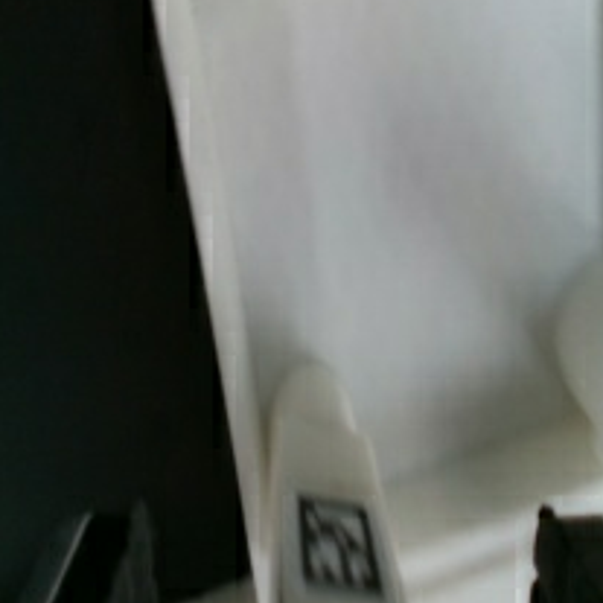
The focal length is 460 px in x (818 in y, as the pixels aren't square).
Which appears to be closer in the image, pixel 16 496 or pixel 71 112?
pixel 71 112

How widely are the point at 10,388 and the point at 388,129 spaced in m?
0.151

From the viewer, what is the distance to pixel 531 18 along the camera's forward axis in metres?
0.160

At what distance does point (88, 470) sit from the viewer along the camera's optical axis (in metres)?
0.183

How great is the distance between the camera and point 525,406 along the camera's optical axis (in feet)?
0.613

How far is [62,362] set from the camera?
175 millimetres

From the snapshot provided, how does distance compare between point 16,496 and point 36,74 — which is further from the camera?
point 16,496

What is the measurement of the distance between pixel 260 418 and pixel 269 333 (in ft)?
0.067

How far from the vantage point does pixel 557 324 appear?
17.8 cm

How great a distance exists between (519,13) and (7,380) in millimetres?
201

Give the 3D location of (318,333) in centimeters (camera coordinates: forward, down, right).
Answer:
(17.7, 0.7, 0.7)

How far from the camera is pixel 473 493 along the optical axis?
17.4 cm

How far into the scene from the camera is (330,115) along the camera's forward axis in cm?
16.3

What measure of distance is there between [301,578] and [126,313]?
9.7cm

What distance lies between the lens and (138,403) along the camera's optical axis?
0.179 m

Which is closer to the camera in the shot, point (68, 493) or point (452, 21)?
point (452, 21)

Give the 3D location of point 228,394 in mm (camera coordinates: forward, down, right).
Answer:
(153, 17, -24)

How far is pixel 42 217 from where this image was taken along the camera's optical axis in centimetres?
16.5

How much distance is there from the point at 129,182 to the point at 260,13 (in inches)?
2.23

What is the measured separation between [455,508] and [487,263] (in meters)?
0.054

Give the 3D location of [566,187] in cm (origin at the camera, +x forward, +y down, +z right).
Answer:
(17.1, -2.4, 9.9)
